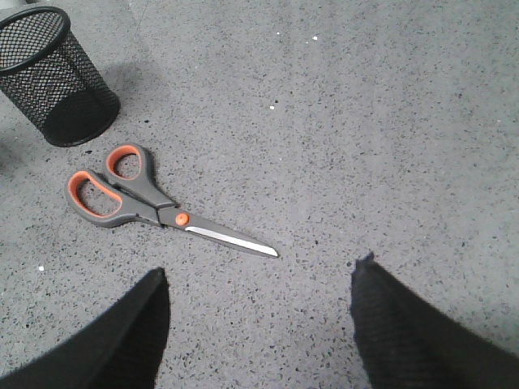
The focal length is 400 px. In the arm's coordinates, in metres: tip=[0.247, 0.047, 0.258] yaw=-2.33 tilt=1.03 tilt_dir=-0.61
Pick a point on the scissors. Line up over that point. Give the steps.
Scissors: at (143, 203)
Going straight down, the gripper lands at: (324, 387)
Offset right in the picture ≈ -0.127 m
Offset up in the picture ≈ 0.139 m
Picture right, in the arm's axes = (cos(yaw), sin(yaw)) = (cos(-2.33), sin(-2.33)) = (-0.688, -0.725)
Picture up, in the arm's axes = (-sin(yaw), cos(yaw)) = (0.725, -0.688)
Move = offset right × picture right + offset up × picture up = -0.127 × (-0.688, -0.725) + 0.139 × (0.725, -0.688) = (0.188, -0.004) m
Goal = tip + move = (0.247, 0.047) + (0.188, -0.004) = (0.435, 0.043) m
Distance to move = √(0.188² + (-0.004)²) = 0.188 m
Lined up to begin with (within 0.02 m)? 0.188 ≥ 0.02, so no
